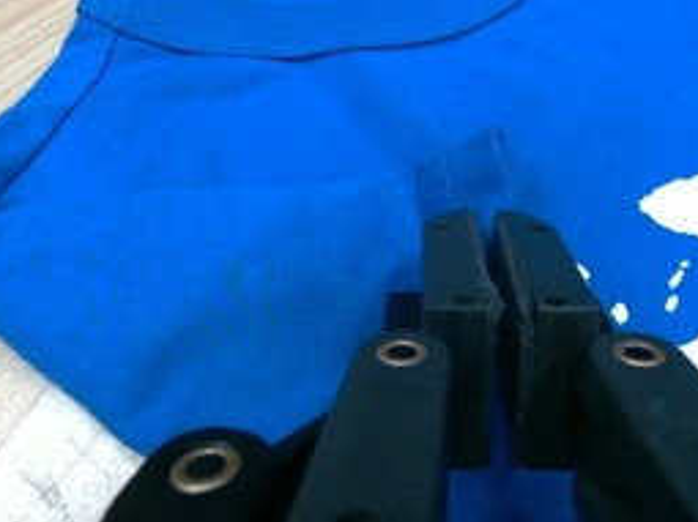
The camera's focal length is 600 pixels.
Input: How far off is point [23, 394] from whoever took this picture?
Output: 11.5 cm.
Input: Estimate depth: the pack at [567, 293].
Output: This photo doesn't show any pack.
Input: How far is point [130, 419] to point [406, 233]?
Output: Straight line: 5.3 cm.
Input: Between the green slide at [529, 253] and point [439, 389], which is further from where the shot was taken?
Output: I don't see a green slide.
Input: Where in the image do you see the blue T-shirt, and how far from the camera (in cm)?
Output: [269, 206], 11.2 cm
